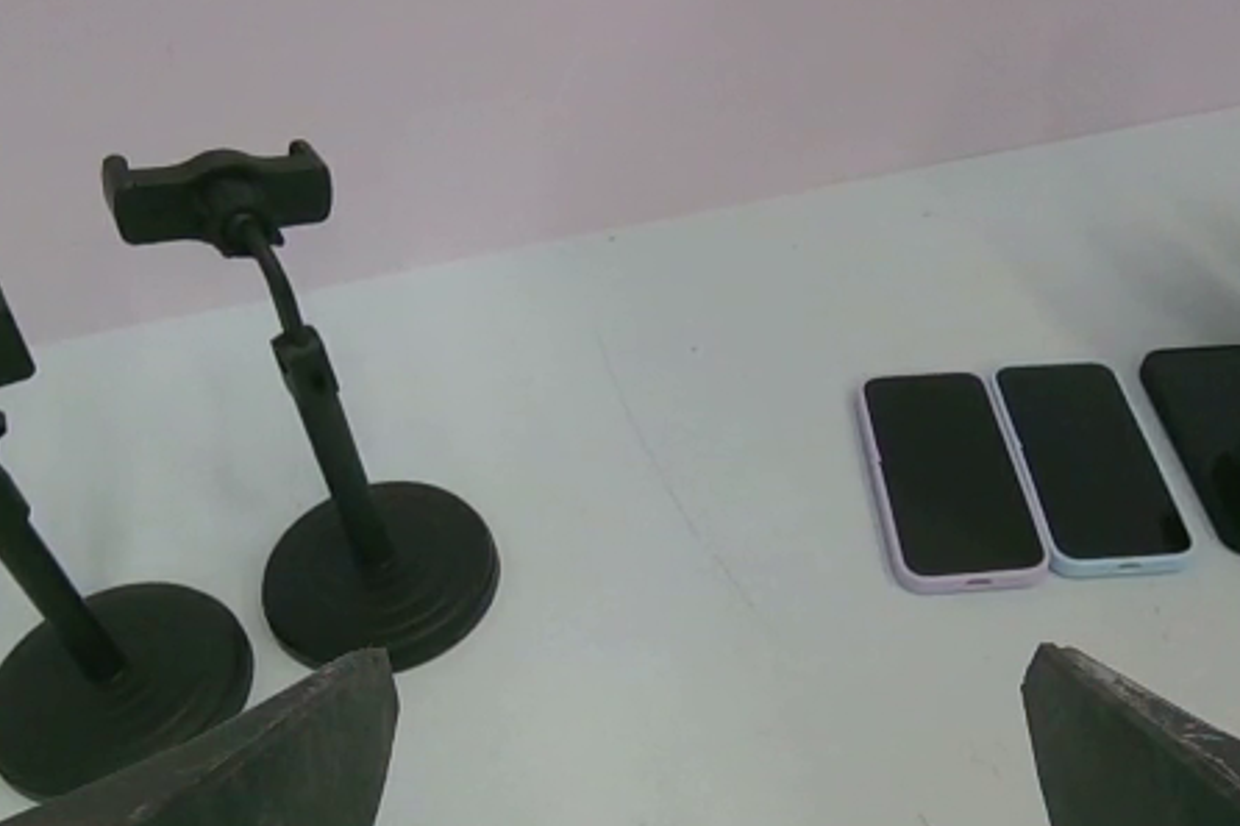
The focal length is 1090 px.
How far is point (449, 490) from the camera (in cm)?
57.3
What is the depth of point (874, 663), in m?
0.503
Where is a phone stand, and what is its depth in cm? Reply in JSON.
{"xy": [390, 563], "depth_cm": 51.9}
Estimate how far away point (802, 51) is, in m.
0.687
